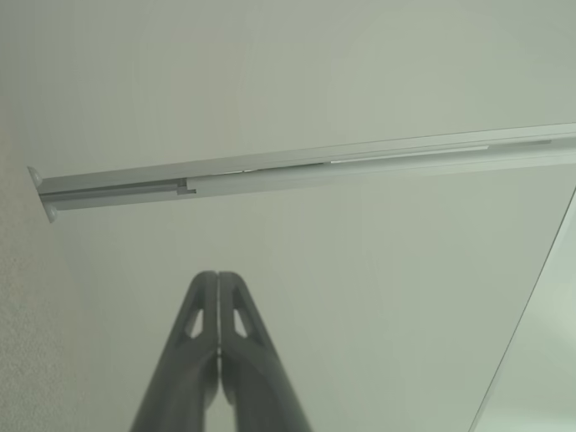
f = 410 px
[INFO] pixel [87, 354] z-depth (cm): 41.9
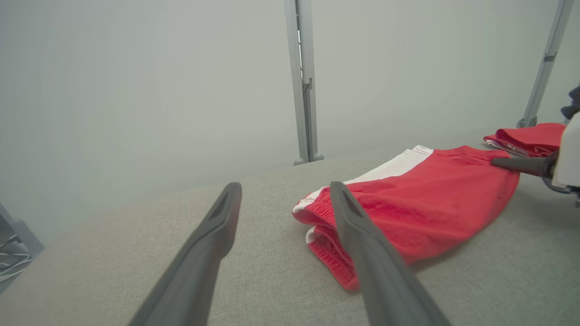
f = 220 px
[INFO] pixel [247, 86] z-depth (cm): 65.5
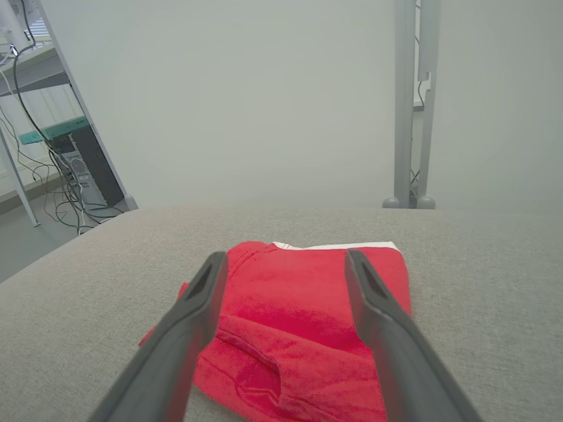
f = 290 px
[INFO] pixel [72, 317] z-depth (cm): 29.5
